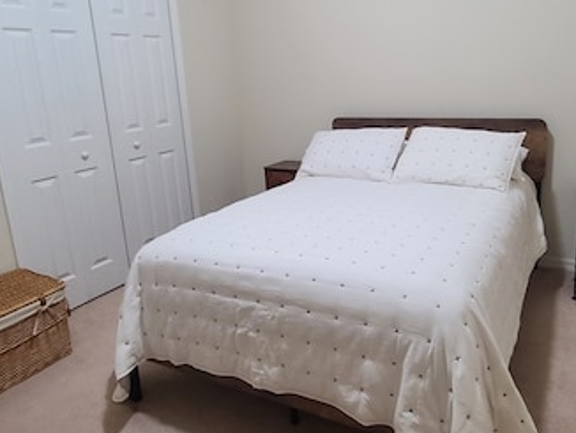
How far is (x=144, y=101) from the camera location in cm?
304

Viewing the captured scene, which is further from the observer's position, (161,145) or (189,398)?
(161,145)

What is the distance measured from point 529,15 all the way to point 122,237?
278 cm

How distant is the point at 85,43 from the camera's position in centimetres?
266

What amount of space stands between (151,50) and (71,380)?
1934 mm

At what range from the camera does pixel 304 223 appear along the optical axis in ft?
6.33

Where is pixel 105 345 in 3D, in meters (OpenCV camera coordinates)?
(-0.86, 0.60, 2.48)

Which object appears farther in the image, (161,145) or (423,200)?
(161,145)

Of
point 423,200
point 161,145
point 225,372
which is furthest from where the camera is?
point 161,145

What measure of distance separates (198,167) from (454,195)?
1.99 meters

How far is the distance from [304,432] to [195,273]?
2.27 feet

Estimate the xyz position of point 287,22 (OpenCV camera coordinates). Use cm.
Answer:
(1, -144, 332)

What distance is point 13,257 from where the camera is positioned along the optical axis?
2.57 metres

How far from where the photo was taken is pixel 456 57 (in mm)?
2727

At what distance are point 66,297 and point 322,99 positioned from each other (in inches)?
79.0

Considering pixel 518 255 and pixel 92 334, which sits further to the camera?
pixel 92 334

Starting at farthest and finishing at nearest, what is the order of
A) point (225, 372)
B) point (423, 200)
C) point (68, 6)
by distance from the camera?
point (68, 6) → point (423, 200) → point (225, 372)

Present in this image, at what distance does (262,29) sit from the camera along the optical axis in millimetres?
3456

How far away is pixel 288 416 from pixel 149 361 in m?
0.66

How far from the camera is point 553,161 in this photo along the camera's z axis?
2582mm

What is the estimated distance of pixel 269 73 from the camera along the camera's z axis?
3.54m

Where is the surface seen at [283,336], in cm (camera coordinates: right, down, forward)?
(0, 37, 155)

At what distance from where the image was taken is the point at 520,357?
78.7 inches
